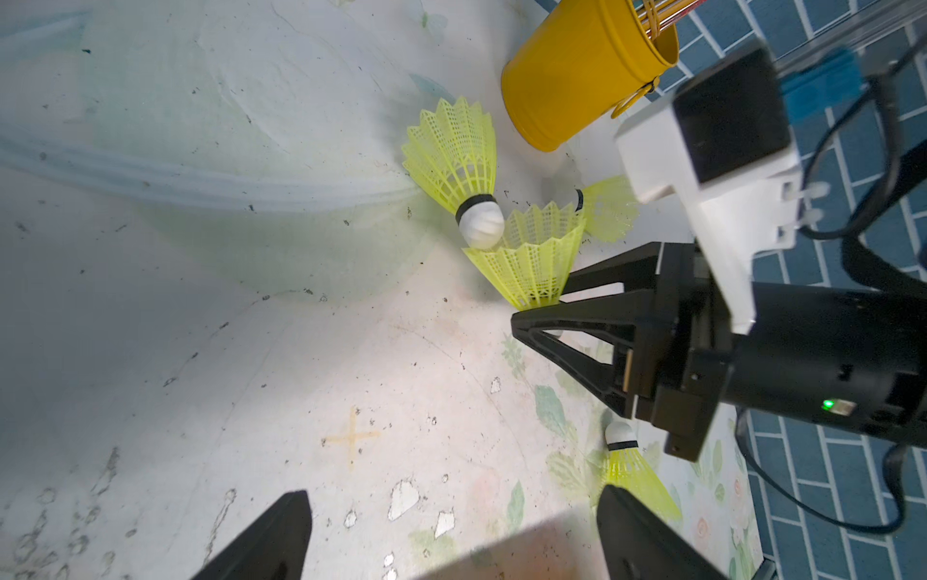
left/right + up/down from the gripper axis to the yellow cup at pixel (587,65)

0.11 m to the right, 0.13 m up

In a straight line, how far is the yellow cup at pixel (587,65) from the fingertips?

0.30 m

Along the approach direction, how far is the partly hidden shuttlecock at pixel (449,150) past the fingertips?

0.17 m

